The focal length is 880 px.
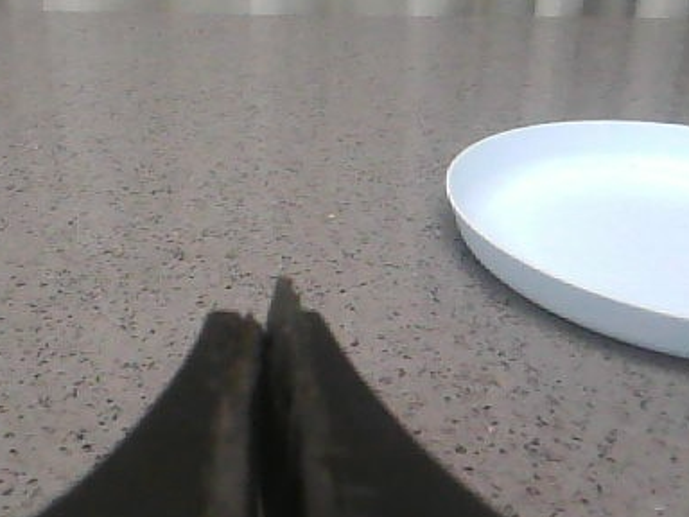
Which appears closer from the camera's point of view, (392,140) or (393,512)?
(393,512)

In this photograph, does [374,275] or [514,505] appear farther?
[374,275]

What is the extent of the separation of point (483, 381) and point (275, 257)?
9.8 centimetres

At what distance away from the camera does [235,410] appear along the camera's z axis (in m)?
0.093

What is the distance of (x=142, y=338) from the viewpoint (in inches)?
11.09

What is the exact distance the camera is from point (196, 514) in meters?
0.072

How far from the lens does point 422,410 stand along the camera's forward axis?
0.258m

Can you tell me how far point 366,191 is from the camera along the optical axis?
39.7cm

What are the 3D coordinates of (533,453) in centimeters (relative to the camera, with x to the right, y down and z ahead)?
(4.9, 5.1, 24.5)

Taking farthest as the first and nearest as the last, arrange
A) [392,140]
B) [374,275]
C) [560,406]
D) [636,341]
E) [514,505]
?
[392,140]
[374,275]
[636,341]
[560,406]
[514,505]

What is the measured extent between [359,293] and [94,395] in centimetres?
10.2

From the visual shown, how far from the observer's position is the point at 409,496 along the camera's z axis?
0.258 ft

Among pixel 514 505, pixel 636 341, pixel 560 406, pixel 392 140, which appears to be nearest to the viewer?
pixel 514 505

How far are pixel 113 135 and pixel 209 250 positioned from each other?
141mm

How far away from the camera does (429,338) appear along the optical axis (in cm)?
29.2

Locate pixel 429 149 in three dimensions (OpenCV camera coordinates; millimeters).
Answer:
(43, -55, 448)

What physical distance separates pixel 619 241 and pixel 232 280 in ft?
0.513

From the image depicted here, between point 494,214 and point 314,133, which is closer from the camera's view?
point 494,214

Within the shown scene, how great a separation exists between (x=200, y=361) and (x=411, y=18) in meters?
0.663

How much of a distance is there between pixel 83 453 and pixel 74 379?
34mm

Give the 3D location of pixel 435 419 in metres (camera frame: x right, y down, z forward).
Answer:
(0.025, 0.044, 0.255)

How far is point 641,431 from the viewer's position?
0.842ft

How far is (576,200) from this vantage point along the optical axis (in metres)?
0.399
